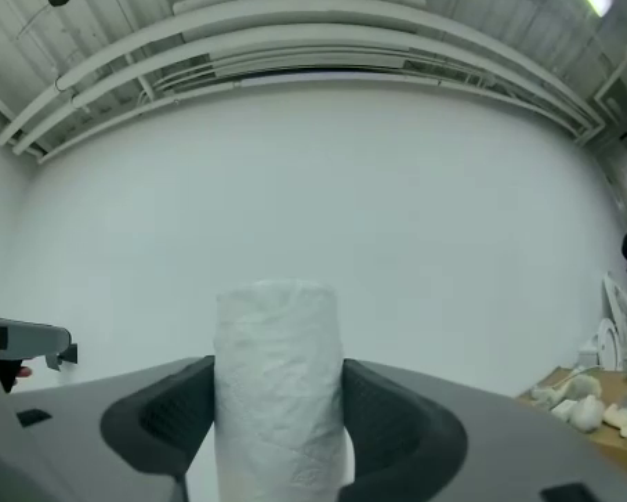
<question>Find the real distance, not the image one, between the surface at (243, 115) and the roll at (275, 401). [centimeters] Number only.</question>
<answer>18.4</answer>
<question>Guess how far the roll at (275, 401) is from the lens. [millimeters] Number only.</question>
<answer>83</answer>
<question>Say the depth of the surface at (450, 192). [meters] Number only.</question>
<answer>0.147</answer>
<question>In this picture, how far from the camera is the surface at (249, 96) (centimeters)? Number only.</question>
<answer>13.9</answer>
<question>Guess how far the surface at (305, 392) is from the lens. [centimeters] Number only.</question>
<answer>8.7</answer>
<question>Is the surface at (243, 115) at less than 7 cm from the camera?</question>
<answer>Nope</answer>
